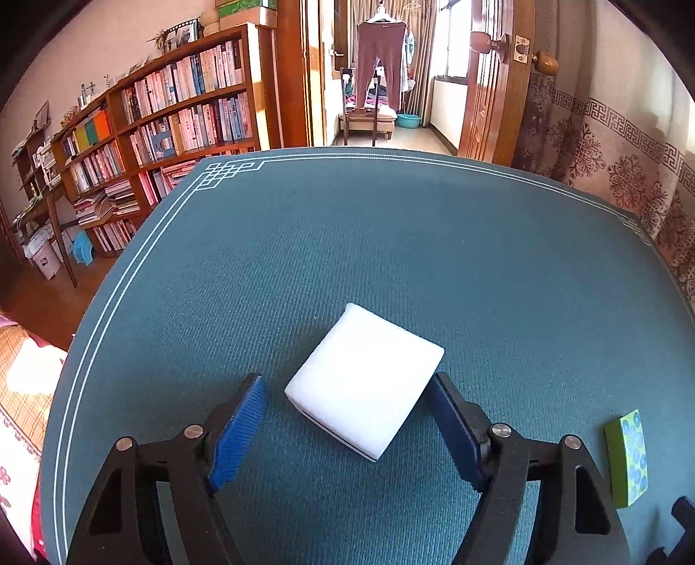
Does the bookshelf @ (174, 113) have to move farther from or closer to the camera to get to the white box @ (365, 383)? Closer.
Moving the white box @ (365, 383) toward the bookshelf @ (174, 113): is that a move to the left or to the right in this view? Left.
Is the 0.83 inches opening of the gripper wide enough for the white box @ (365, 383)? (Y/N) N.
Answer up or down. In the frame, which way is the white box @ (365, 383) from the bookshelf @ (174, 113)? Down.
